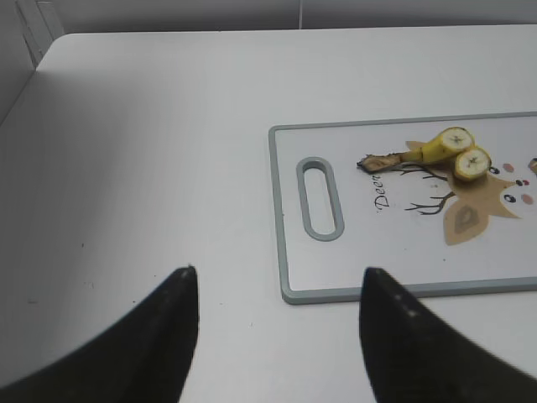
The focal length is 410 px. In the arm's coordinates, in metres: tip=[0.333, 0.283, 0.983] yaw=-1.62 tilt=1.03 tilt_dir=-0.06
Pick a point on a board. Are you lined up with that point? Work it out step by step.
Board: pixel (289, 253)
Spot straight below the gripper: below the picture
Gap right in the picture: about 0.018 m
Gap up in the picture: about 0.146 m
Picture right, in the arm's axes = (cos(yaw), sin(yaw)) = (cos(-1.62), sin(-1.62)) = (-0.049, -0.999)
Picture up, in the arm's axes = (-sin(yaw), cos(yaw)) = (0.999, -0.049)
Move = gap right * picture right + gap up * picture up = 0.018 * (-0.049, -0.999) + 0.146 * (0.999, -0.049) = (0.145, -0.025) m
Goal = tip + move = (0.333, 0.283) + (0.145, -0.025) = (0.478, 0.258) m
Length of the move = sqrt(0.145^2 + (-0.025)^2) = 0.147 m
Lined up (within 0.02 m)? 0.147 >= 0.02, so no
